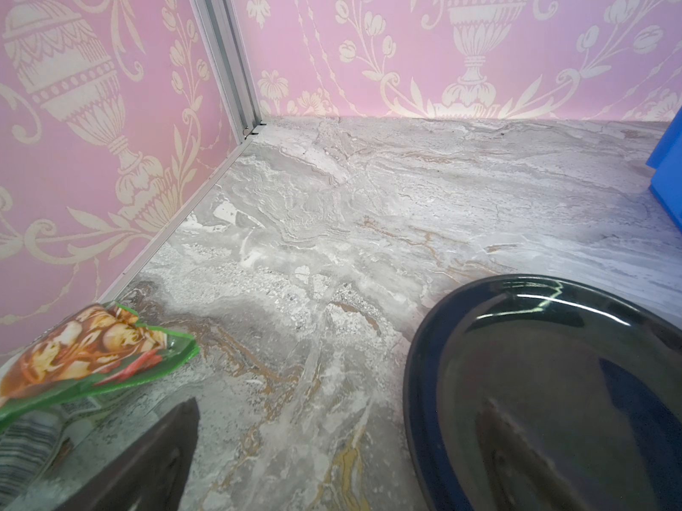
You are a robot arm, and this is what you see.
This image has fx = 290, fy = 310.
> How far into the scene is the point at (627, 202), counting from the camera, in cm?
From the lens, the point at (627, 202) is about 24 centimeters away.
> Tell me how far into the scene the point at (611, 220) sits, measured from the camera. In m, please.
The point at (611, 220) sits 0.22 meters from the camera.
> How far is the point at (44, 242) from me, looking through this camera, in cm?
From the viewpoint of this photo, the point at (44, 242) is 23 centimeters away.
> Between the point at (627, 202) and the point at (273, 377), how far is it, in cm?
Measured point to point, the point at (273, 377) and the point at (627, 202) are 30 centimeters apart.
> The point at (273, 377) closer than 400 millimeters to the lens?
Yes
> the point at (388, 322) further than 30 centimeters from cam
No
